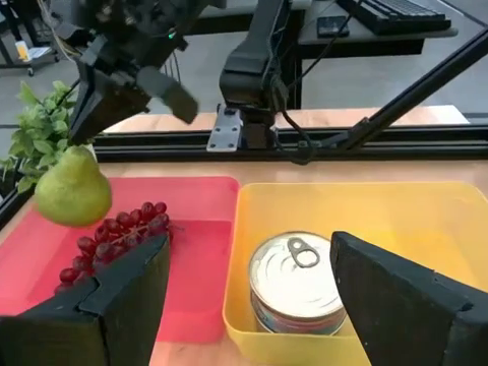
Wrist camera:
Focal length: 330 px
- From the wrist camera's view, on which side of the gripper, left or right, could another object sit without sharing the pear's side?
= right
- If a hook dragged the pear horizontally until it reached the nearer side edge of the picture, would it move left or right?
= left
